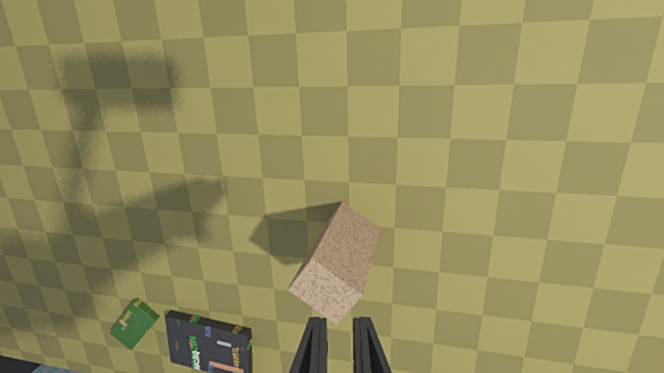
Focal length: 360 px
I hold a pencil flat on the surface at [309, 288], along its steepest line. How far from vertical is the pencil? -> 90°
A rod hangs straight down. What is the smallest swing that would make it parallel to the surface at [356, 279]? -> 0°
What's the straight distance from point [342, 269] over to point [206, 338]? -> 0.249 meters
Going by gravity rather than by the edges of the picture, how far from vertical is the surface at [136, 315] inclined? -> 90°
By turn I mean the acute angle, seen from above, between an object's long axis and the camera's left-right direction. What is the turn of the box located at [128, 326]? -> 50°
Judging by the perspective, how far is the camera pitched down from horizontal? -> 66°
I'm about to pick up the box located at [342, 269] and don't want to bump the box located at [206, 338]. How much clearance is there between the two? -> 0.160 meters
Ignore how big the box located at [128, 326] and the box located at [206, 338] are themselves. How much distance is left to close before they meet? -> 0.016 meters
